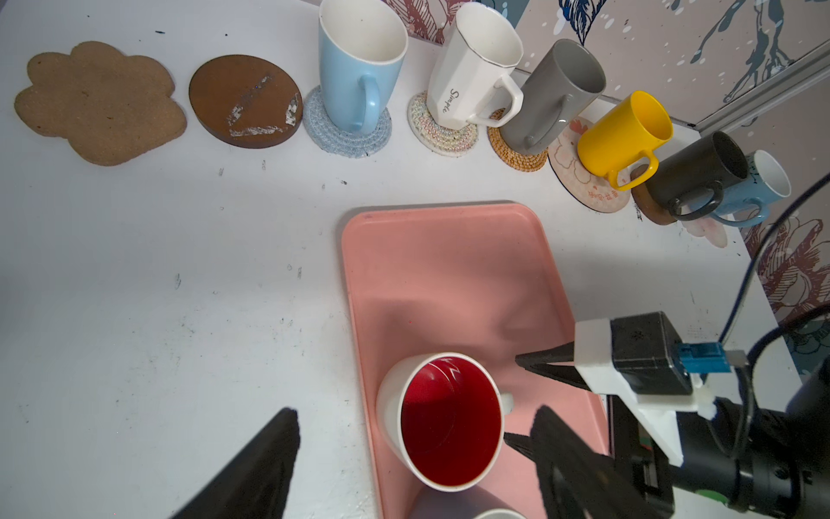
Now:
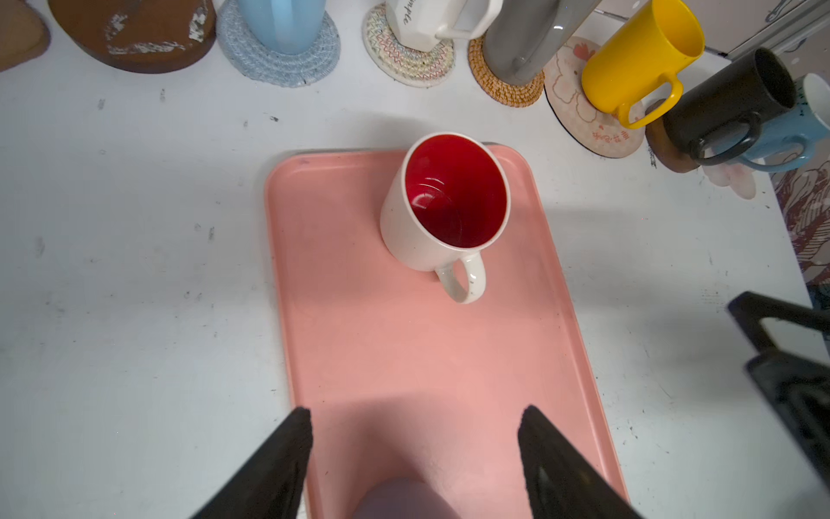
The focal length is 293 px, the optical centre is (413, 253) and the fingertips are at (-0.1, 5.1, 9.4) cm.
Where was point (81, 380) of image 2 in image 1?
[206, 387]
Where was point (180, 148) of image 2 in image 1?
[276, 205]
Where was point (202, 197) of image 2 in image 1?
[292, 243]
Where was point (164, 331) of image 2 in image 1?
[265, 349]
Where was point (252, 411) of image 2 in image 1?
[330, 418]
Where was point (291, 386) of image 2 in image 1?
[362, 398]
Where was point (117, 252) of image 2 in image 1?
[231, 286]
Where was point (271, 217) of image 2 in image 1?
[345, 260]
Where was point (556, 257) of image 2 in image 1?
[564, 294]
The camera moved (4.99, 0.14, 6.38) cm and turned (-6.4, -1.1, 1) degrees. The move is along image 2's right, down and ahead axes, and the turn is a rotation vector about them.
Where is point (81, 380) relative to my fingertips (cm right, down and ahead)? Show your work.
In image 1: (206, 387)
Lens distortion: small
Corrected for the turn = (206, 387) rotated by (6.4, 1.1, -1) degrees = (225, 351)
Parallax in x = 225 - 81 = 144 px
Pixels from centre = 225 - 413 = -188 px
Depth = (focal length * move right - pixels from centre * move ahead) / parallax = (293 * 4.99 - (-188) * 6.38) / 144 = (1462.07 - (-1199.44)) / 144 = 2661.51 / 144 = 18.5 cm
Right of the camera ≈ -21.0 cm
Down from the camera ≈ 7.6 cm
From the fingertips = (right, down, depth) - fingertips = (-21.0, 7.6, 18.5) - (-0.1, 5.1, 9.4) = (-20.9, 2.5, 9.1) cm
Between the fingers? no
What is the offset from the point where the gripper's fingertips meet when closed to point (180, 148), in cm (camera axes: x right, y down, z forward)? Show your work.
In image 1: (276, 205)
Lens distortion: small
Corrected for the turn = (276, 205) rotated by (6.4, 1.1, -1) degrees = (278, 174)
Parallax in x = 278 - 180 = 98 px
Pixels from centre = 278 - 413 = -135 px
Depth = (focal length * move right - pixels from centre * move ahead) / parallax = (293 * 4.99 - (-135) * 6.38) / 98 = (1462.07 - (-861.3)) / 98 = 2323.37 / 98 = 23.7 cm
Right of the camera ≈ -18.9 cm
Down from the camera ≈ -7.9 cm
From the fingertips = (right, down, depth) - fingertips = (-18.9, -7.9, 23.7) - (-0.1, 5.1, 9.4) = (-18.8, -13.0, 14.3) cm
Between the fingers? no
